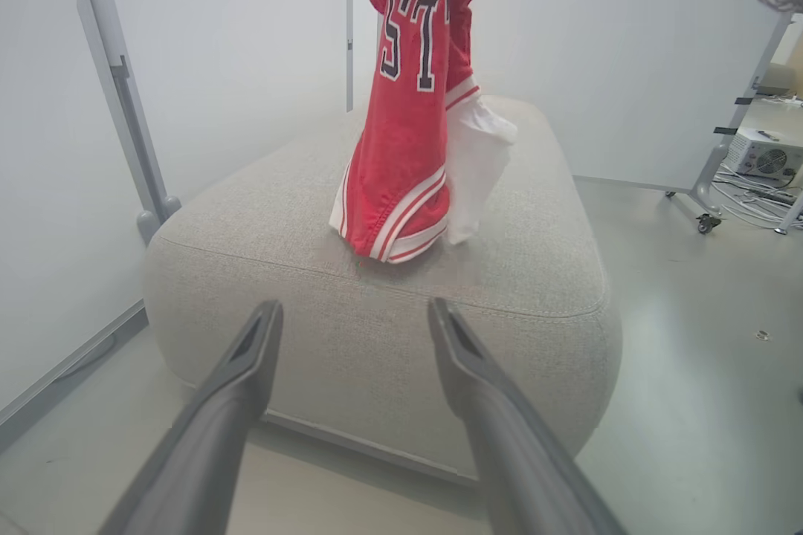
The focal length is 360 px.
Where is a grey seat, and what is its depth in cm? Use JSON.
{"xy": [407, 335], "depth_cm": 34.8}
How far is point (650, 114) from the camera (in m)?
1.19
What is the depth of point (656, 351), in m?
0.74
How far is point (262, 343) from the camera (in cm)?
8.9
